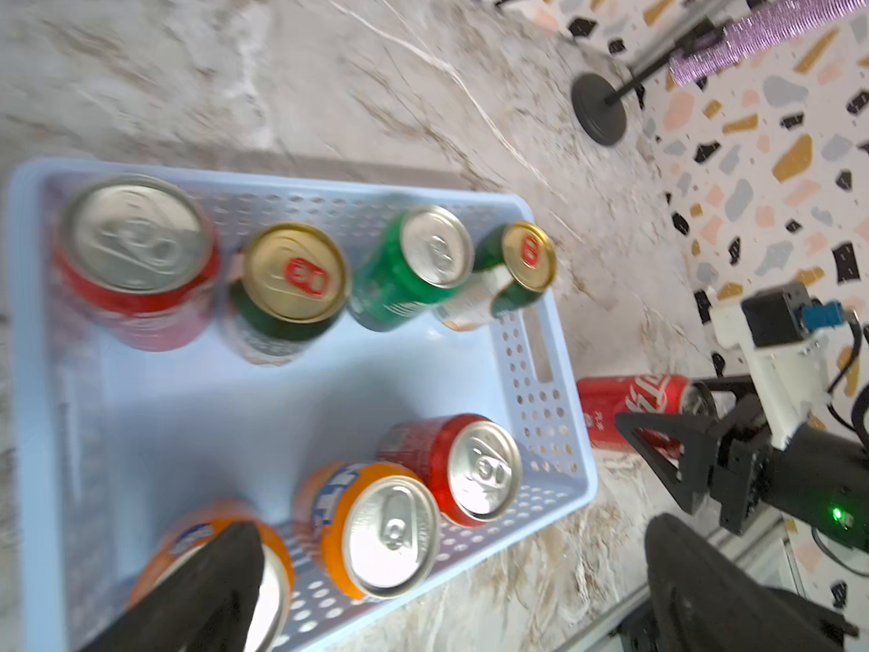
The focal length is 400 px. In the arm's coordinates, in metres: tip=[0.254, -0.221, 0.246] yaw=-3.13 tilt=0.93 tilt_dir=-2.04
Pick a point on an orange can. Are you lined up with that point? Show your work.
Orange can: at (366, 512)
Going straight down, the gripper lands at: (279, 484)
Gap right in the image ≈ 0.024 m
Gap up in the image ≈ -0.008 m
Image right, in the arm's axes = (cos(yaw), sin(yaw)) = (cos(-3.13), sin(-3.13)) = (-1.000, -0.012)
Image up, in the arm's axes = (-sin(yaw), cos(yaw)) = (0.012, -1.000)
Move = gap right × image right + gap up × image up = 0.024 × (-1.000, -0.012) + (-0.008) × (0.012, -1.000) = (-0.024, 0.008) m
Target = tip + move = (0.254, -0.221) + (-0.024, 0.008) = (0.230, -0.213) m
Distance to move = √((-0.024)² + 0.008²) = 0.025 m
Lined up (within 0.02 m)? 0.025 ≥ 0.02, so no
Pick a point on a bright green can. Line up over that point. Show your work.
Bright green can: at (418, 266)
Going straight down, the gripper lands at: (279, 484)
Gap right in the image ≈ 0.046 m
Gap up in the image ≈ 0.122 m
Image right, in the arm's axes = (cos(yaw), sin(yaw)) = (cos(-3.13), sin(-3.13)) = (-1.000, -0.012)
Image up, in the arm's axes = (-sin(yaw), cos(yaw)) = (0.012, -1.000)
Move = gap right × image right + gap up × image up = 0.046 × (-1.000, -0.012) + 0.122 × (0.012, -1.000) = (-0.045, -0.123) m
Target = tip + move = (0.254, -0.221) + (-0.045, -0.123) = (0.209, -0.344) m
Distance to move = √((-0.045)² + (-0.123)²) = 0.131 m
Lined up before the move (within 0.02 m)? 0.131 ≥ 0.02, so no
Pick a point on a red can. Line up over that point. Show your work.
Red can: at (134, 247)
Going straight down, the gripper lands at: (279, 484)
Gap right in the image ≈ -0.092 m
Gap up in the image ≈ 0.099 m
Image right, in the arm's axes = (cos(yaw), sin(yaw)) = (cos(-3.13), sin(-3.13)) = (-1.000, -0.012)
Image up, in the arm's axes = (-sin(yaw), cos(yaw)) = (0.012, -1.000)
Move = gap right × image right + gap up × image up = -0.092 × (-1.000, -0.012) + 0.099 × (0.012, -1.000) = (0.093, -0.098) m
Target = tip + move = (0.254, -0.221) + (0.093, -0.098) = (0.347, -0.319) m
Distance to move = √(0.093² + (-0.098)²) = 0.135 m
Lined up before the move (within 0.02 m)? 0.135 ≥ 0.02, so no
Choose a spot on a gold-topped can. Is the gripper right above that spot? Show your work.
Gold-topped can: at (516, 259)
Going straight down, the gripper lands at: (279, 484)
Gap right in the image ≈ 0.127 m
Gap up in the image ≈ 0.147 m
Image right, in the arm's axes = (cos(yaw), sin(yaw)) = (cos(-3.13), sin(-3.13)) = (-1.000, -0.012)
Image up, in the arm's axes = (-sin(yaw), cos(yaw)) = (0.012, -1.000)
Move = gap right × image right + gap up × image up = 0.127 × (-1.000, -0.012) + 0.147 × (0.012, -1.000) = (-0.125, -0.149) m
Target = tip + move = (0.254, -0.221) + (-0.125, -0.149) = (0.129, -0.370) m
Distance to move = √((-0.125)² + (-0.149)²) = 0.194 m
Lined up (within 0.02 m)? 0.194 ≥ 0.02, so no
